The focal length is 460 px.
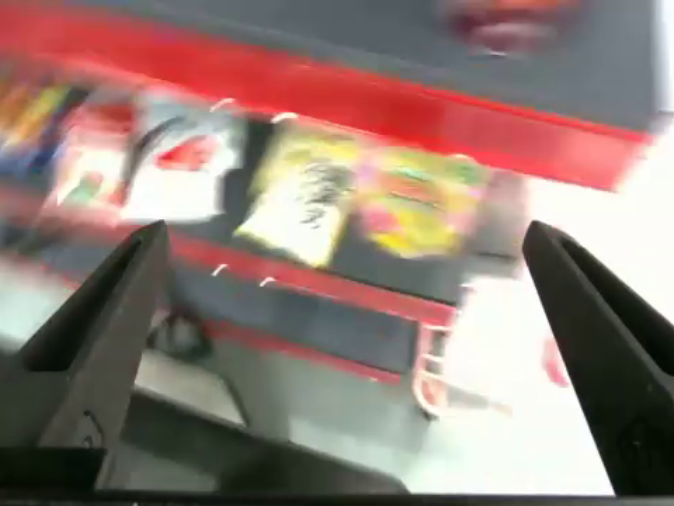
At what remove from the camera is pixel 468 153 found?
1.020 feet

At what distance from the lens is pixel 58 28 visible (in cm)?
28.5

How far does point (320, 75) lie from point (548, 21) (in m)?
0.151

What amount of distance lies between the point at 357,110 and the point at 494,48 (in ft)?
0.294

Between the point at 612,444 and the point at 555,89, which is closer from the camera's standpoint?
the point at 612,444

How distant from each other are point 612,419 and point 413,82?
0.233 m

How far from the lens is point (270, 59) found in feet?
0.908

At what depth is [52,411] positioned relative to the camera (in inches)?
2.62

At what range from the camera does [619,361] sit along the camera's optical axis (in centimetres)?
8.7

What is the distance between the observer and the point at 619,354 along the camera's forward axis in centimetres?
8.7

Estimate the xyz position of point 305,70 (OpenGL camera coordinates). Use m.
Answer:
(-0.020, 0.111, -0.279)

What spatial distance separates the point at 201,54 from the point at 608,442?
0.280 metres

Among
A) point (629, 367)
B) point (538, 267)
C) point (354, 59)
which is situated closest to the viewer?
point (629, 367)

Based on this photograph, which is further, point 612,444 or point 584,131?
point 584,131

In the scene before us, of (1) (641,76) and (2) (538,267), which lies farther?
(1) (641,76)

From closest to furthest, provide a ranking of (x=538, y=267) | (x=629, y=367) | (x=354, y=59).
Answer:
(x=629, y=367), (x=538, y=267), (x=354, y=59)

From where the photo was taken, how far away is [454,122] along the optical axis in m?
0.295

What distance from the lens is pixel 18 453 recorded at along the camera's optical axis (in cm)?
6.1

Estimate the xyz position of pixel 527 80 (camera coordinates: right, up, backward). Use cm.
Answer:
(11.4, 10.4, -28.3)

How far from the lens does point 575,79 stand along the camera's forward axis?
288 mm

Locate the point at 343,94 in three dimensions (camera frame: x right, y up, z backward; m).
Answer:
(0.003, 0.099, -0.287)

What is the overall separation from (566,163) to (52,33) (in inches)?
13.73

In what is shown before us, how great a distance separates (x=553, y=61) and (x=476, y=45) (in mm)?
52
